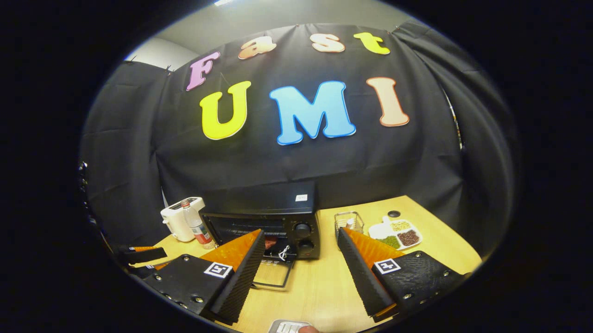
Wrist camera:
The straight-line distance between the oven at (259, 199) and the spot at (371, 231) is 0.370 metres.
The depth of the oven at (259, 199) is 0.412 metres.
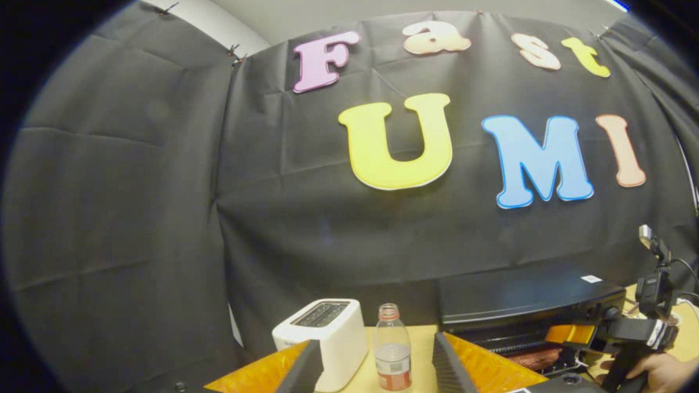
The straight-line distance between the bottle at (392, 350) and the white toaster at (322, 331) is 0.128 metres.
The depth of the white toaster at (322, 331) is 0.363 metres.
